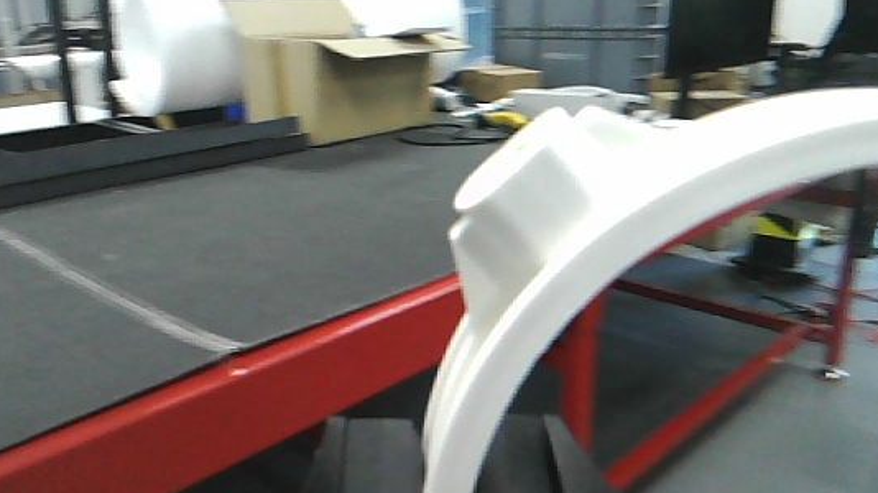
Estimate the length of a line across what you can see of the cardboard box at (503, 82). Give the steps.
True size ≈ 22.4 cm
Edges: (461, 82), (540, 82)
Apparent size = 540 - 461 = 79 px
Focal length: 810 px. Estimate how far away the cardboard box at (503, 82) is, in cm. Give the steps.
Depth = focal length × true size / apparent size = 810 × 22.4 / 79 = 229.7 cm
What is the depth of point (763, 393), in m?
2.23
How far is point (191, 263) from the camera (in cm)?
118.2
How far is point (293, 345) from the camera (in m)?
0.90
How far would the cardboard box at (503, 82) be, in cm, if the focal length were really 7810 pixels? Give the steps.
Depth = focal length × true size / apparent size = 7810 × 22.4 / 79 = 2214.5 cm
